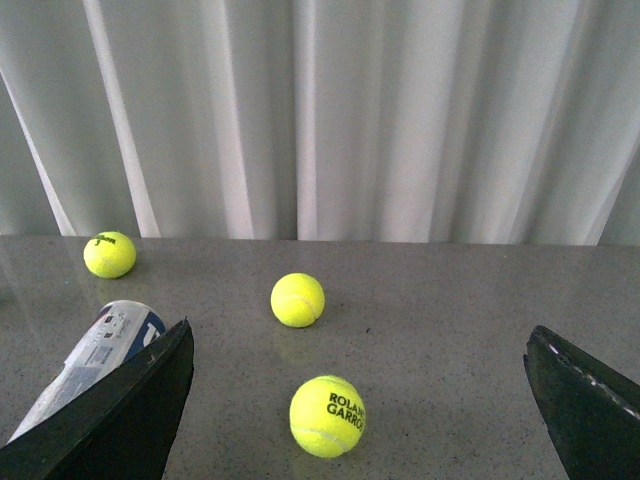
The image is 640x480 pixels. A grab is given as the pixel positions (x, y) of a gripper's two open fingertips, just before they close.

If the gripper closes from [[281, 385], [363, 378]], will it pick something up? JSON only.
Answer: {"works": false, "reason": "slips"}

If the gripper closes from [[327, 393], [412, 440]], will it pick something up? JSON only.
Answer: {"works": false, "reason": "finger_hits_object"}

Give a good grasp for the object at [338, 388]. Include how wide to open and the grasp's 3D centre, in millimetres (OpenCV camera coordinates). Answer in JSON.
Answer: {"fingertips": [[279, 415], [376, 421]], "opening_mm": 88, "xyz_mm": [6, 156, 357]}

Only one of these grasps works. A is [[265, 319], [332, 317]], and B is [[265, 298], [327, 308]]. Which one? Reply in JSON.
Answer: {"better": "B", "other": "slips"}

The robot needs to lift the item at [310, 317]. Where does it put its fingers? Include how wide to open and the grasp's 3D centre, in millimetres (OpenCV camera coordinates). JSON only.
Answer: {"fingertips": [[266, 303], [330, 301]], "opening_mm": 80, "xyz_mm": [-28, 73, 500]}

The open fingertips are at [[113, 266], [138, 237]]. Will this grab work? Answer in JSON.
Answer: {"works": false, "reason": "slips"}

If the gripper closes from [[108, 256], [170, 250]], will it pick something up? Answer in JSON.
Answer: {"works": false, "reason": "finger_hits_object"}

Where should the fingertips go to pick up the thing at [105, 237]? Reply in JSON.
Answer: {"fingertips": [[80, 257], [140, 251]]}

